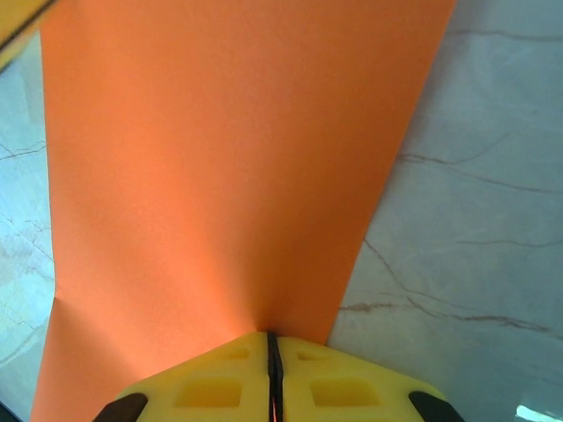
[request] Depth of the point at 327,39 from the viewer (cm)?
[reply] 5.5 cm.
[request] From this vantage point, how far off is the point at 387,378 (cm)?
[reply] 6.7 cm.
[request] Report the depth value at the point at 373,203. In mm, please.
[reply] 63 mm.
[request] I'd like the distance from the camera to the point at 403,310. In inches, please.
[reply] 2.7 in.
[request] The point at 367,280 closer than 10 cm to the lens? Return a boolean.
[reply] True
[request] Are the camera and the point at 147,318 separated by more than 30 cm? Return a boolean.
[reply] False
